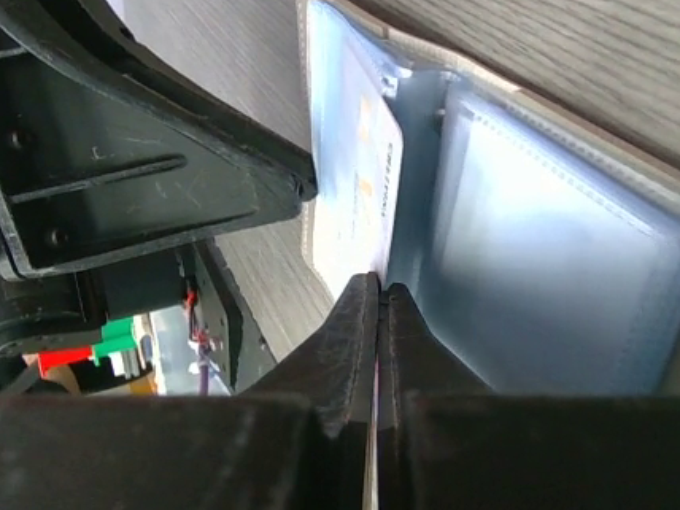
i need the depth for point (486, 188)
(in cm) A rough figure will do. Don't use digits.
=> Twelve centimetres.
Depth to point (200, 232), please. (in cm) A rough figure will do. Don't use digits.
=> Nineteen centimetres.
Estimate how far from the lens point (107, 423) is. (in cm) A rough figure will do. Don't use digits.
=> Four centimetres.
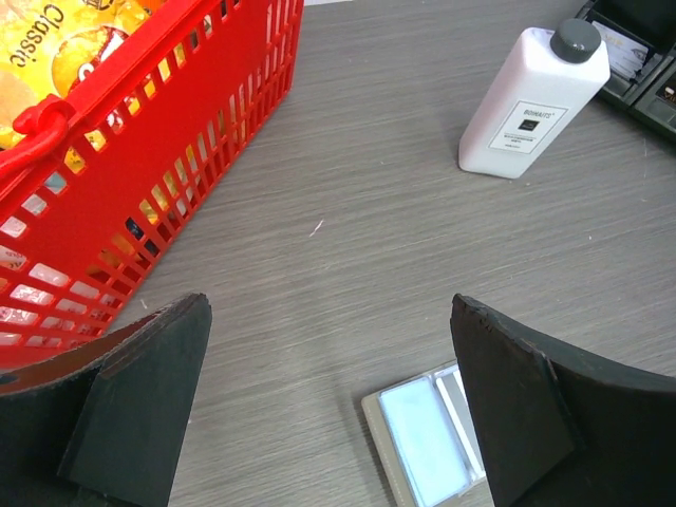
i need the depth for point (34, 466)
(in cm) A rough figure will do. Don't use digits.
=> Six centimetres.
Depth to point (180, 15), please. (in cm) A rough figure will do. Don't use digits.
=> Twenty-three centimetres.
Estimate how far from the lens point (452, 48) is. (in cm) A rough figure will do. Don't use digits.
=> Fifty-six centimetres.
